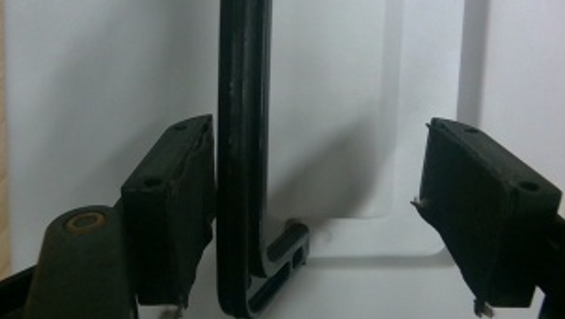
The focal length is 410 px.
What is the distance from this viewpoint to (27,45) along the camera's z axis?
0.442ft

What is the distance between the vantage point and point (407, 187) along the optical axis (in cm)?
14.2

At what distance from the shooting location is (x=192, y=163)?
79mm

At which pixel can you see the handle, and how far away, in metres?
(245, 97), 0.071 metres

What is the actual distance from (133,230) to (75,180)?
0.081 metres

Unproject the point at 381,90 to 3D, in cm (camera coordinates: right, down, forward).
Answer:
(3.5, -2.4, 14.0)

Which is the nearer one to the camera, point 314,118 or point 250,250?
point 250,250

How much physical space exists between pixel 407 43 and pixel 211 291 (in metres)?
0.108

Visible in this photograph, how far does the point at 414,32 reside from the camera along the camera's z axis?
138 mm

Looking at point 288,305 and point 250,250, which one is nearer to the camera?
point 250,250

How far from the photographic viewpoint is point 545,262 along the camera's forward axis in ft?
0.244

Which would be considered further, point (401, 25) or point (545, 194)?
point (401, 25)

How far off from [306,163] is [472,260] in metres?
0.069

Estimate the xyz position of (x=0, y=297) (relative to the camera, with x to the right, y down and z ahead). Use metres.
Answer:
(-0.045, 0.022, 0.066)

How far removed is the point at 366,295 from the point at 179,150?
9.9cm

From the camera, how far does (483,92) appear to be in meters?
0.139

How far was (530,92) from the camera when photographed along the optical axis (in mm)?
141

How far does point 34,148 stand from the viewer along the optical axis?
0.461 ft
